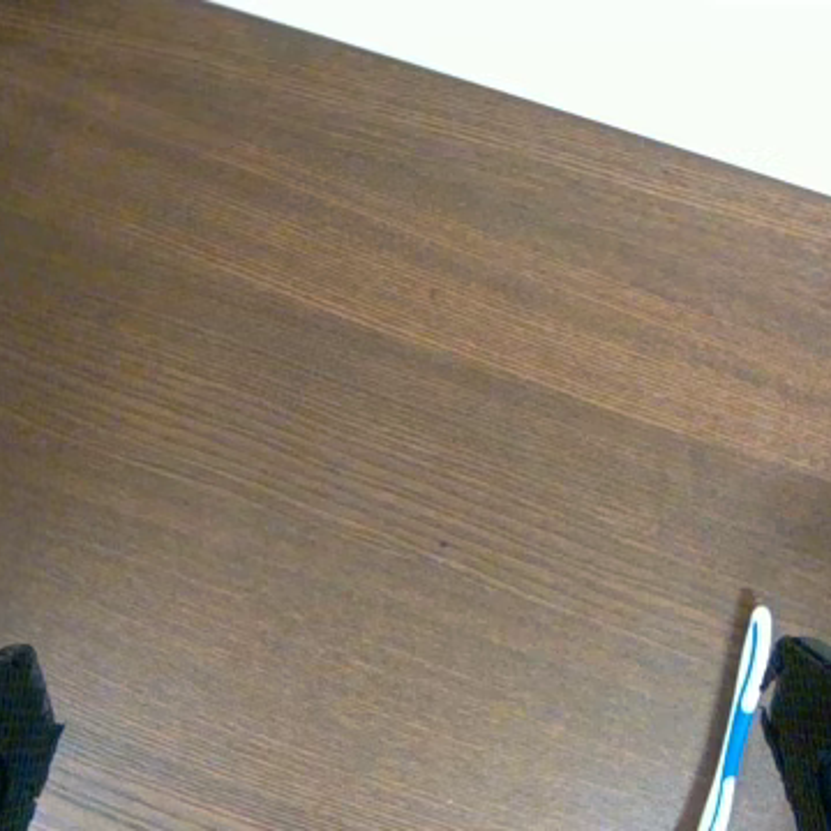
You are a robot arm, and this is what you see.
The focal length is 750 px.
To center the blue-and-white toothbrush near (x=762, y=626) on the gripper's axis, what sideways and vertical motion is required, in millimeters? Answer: In the gripper's frame, pointing the fingers straight at the blue-and-white toothbrush near (x=762, y=626) calls for a shift of 168 mm to the right and 180 mm down.
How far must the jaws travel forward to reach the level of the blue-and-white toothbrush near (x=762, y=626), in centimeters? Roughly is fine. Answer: The forward distance from the fingertips along the tool axis to the blue-and-white toothbrush near (x=762, y=626) is 21 cm.
